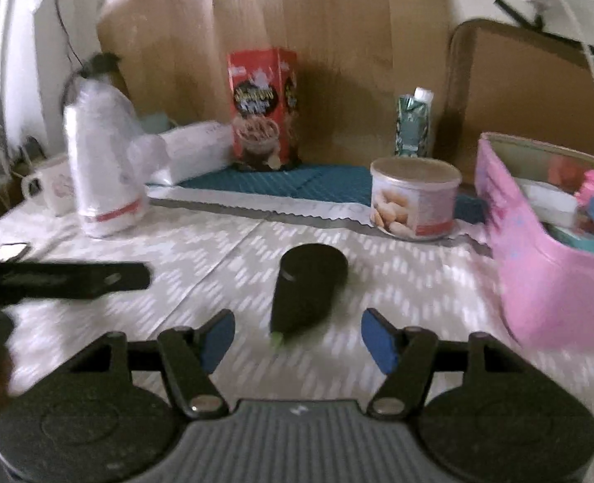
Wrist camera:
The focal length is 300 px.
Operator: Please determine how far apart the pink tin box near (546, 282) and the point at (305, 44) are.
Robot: 47.0 centimetres
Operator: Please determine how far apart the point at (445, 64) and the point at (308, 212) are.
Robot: 32.2 centimetres
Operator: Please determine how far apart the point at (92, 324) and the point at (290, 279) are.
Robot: 14.8 centimetres
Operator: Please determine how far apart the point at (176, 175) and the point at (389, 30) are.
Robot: 38.2 centimetres
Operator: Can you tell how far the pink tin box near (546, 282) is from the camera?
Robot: 12.0 centimetres
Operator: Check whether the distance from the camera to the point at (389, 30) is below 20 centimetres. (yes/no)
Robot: No
